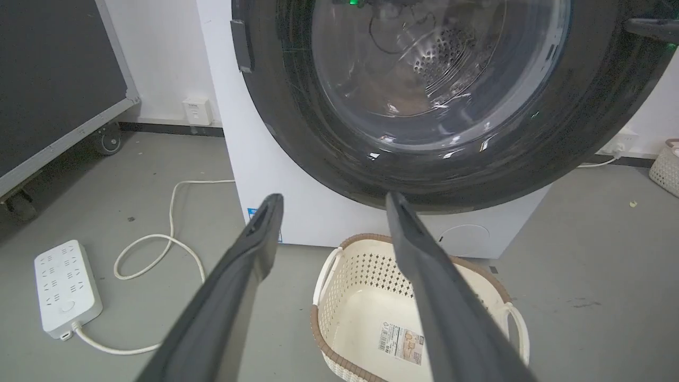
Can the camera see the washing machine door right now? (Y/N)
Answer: Y
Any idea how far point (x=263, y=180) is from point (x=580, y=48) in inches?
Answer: In the real scene, point (x=263, y=180) and point (x=580, y=48) are separated by 20.4 inches, point to point.
